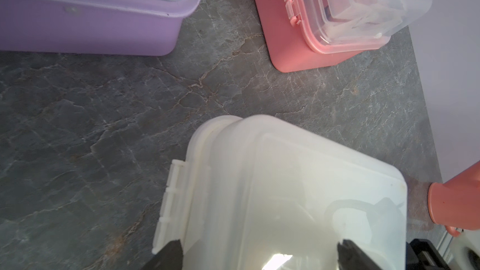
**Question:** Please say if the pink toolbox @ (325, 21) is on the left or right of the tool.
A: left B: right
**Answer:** B: right

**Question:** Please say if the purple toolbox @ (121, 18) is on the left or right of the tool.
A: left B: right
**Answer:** A: left

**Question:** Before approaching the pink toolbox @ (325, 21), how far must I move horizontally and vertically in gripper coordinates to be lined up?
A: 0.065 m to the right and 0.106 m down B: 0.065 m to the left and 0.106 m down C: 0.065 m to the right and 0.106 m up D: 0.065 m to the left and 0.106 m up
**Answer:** C: 0.065 m to the right and 0.106 m up

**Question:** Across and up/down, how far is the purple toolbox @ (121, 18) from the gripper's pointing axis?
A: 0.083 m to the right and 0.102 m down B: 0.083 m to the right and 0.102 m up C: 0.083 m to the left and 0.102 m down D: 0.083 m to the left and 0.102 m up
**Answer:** D: 0.083 m to the left and 0.102 m up

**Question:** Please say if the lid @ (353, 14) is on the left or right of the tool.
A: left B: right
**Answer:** B: right

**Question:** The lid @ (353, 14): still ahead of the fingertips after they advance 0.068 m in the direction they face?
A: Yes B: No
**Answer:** A: Yes

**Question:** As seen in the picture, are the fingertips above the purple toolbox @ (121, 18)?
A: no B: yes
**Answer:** A: no

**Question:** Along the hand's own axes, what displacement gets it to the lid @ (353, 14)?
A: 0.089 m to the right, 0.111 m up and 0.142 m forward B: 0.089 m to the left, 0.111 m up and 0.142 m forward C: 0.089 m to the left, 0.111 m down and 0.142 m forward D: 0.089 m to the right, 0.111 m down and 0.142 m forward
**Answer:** A: 0.089 m to the right, 0.111 m up and 0.142 m forward

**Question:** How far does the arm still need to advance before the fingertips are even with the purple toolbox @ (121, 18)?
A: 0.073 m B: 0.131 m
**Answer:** A: 0.073 m

